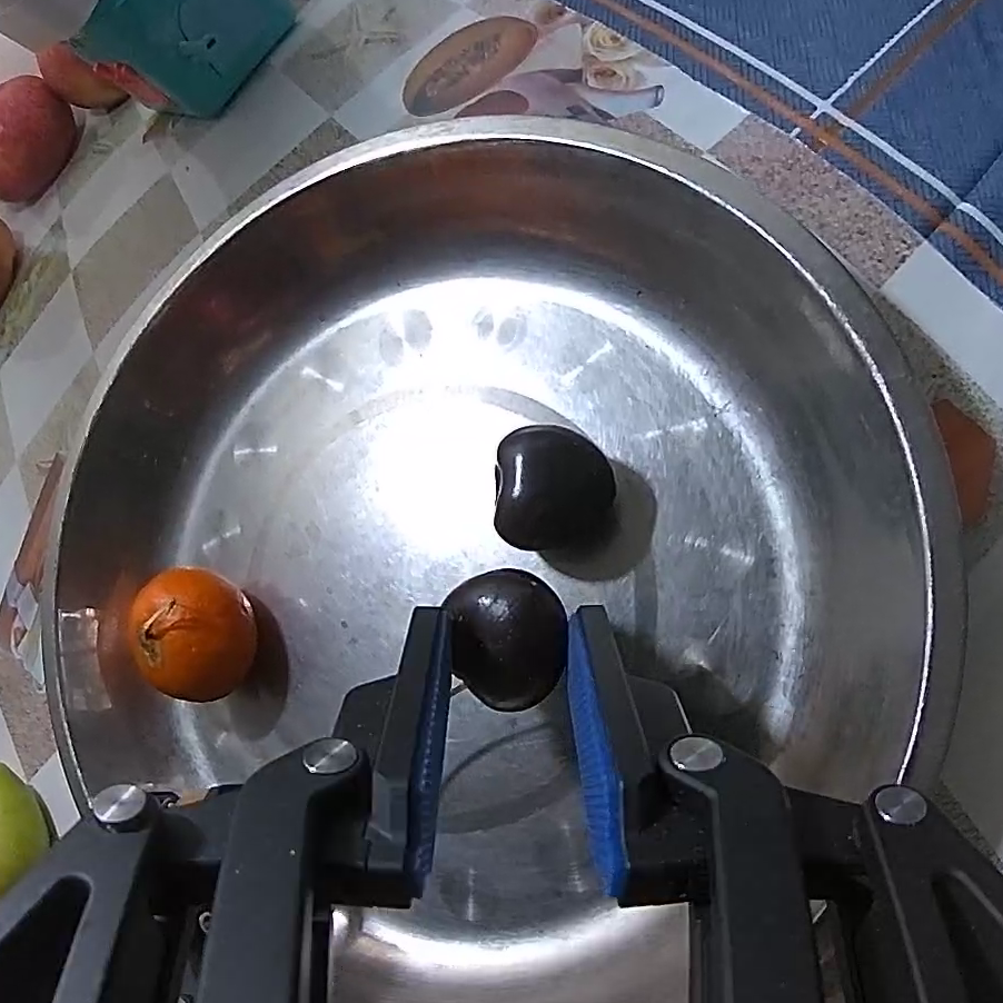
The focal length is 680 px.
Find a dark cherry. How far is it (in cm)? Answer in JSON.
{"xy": [554, 487], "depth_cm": 13.9}
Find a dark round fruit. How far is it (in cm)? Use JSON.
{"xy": [506, 653], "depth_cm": 12.1}
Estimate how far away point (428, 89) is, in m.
0.212
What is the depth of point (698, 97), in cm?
17.5
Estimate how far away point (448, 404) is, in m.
0.177
